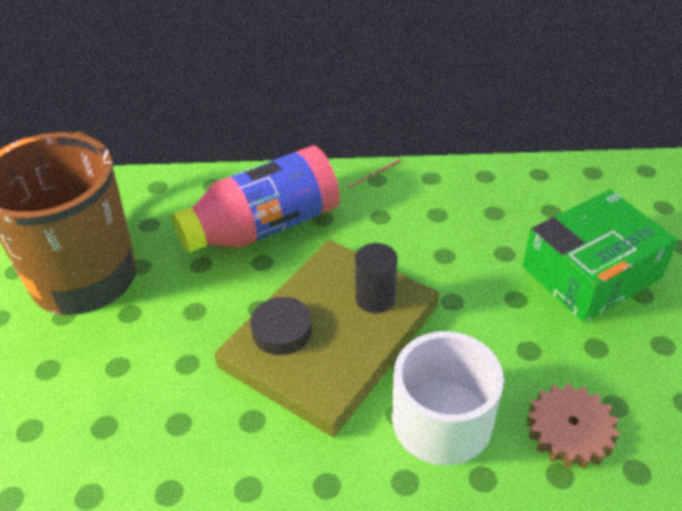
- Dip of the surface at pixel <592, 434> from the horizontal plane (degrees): 0
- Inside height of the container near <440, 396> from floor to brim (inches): 1.7
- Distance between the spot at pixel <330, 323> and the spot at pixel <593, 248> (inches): 7.2
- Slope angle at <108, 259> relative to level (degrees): 87
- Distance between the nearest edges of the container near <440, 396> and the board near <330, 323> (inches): 0.7
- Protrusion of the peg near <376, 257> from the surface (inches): 1.5
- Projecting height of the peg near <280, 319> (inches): 0.5
